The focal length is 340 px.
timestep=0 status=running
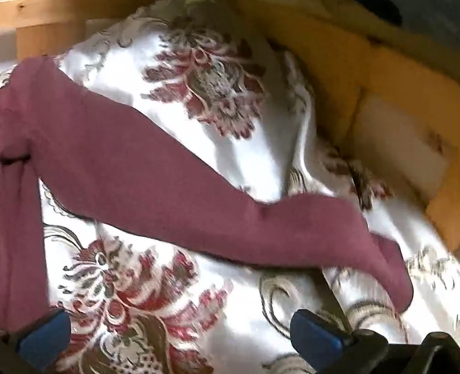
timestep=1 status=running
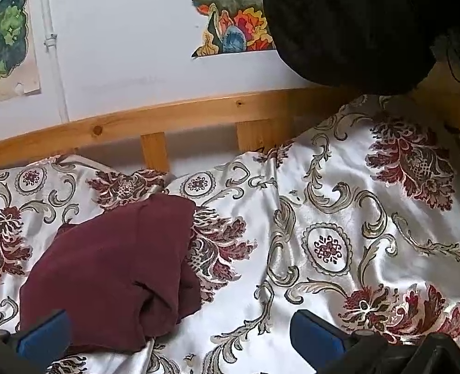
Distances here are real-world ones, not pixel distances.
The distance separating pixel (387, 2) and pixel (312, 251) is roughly 32.6 centimeters.
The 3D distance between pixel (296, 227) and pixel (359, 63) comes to 23.2 centimeters.
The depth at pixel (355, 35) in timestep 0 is 32.9 centimeters.
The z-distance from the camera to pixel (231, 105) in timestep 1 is 64.6 centimeters.
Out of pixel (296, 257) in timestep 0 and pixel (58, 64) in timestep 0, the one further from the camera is pixel (58, 64) in timestep 0.
